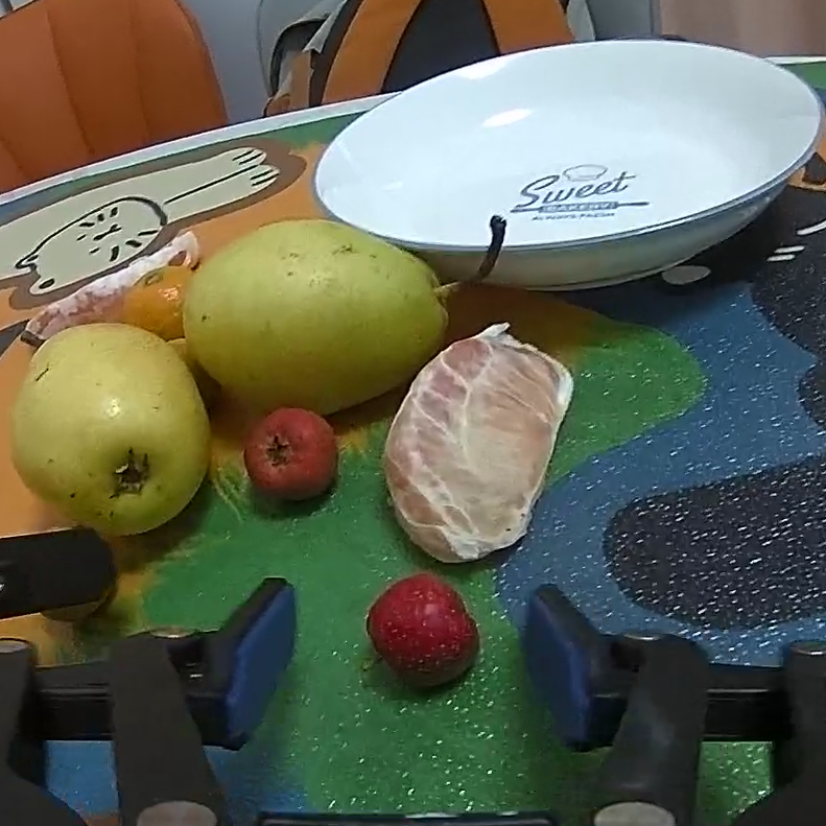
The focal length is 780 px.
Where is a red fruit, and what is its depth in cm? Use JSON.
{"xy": [423, 628], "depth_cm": 15.8}
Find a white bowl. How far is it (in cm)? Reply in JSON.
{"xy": [620, 157], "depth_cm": 32.1}
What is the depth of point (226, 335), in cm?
21.9
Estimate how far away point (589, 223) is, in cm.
28.6
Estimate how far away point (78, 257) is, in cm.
42.8
